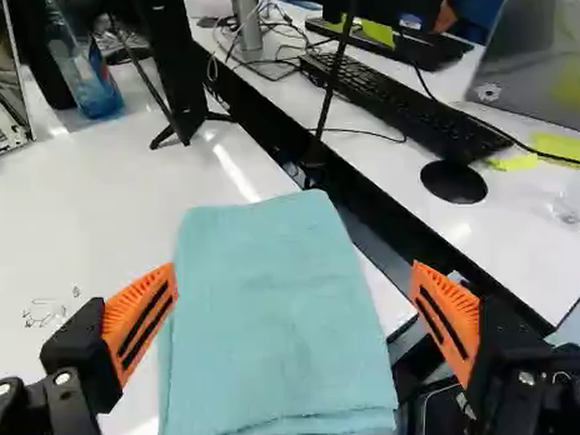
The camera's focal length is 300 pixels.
From where the picture was taken, the keyboard located at (403, 108) is about 0.507 m away.
In this image, the depth of the spray bottle located at (84, 68) is roughly 0.488 m.
From where the picture was taken, the towel located at (275, 268) is about 0.327 m away.
The difference in camera distance, the spot at pixel (553, 115) minus the spot at pixel (470, 225), is 0.125 m.
